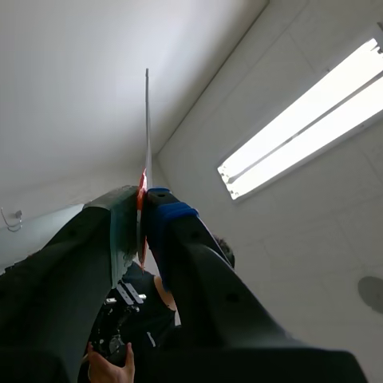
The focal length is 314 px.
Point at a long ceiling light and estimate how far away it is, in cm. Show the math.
Pixel: (311, 120)
Endpoints: (297, 100), (326, 145)
Size in the image = sqrt((326 - 297)**2 + (145 - 100)**2) = 54 px
Physical size ~ 24.1 cm
Depth = focal length * physical size / size in the image = 314 * 24.1 / 54 = 140.1 cm
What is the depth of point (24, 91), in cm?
132.5
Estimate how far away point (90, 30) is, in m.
1.167
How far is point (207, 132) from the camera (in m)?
2.021
